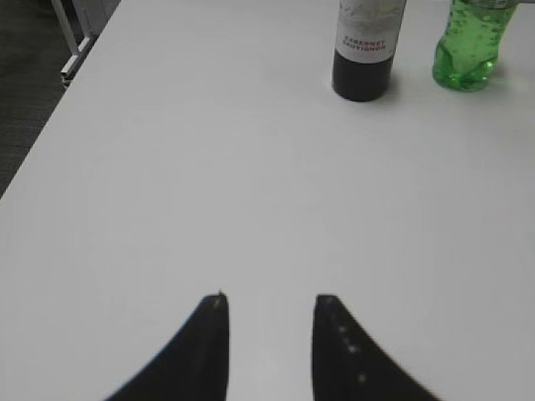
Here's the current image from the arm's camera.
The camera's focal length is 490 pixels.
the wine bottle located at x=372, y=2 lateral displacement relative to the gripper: right 3.6 inches
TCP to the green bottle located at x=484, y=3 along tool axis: 15.4 inches
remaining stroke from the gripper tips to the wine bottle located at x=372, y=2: 14.0 inches
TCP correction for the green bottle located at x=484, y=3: right 8.0 inches; up 3.4 inches
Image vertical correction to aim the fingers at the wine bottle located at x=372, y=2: up
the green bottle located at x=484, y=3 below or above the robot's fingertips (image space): above
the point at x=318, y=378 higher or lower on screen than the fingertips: lower
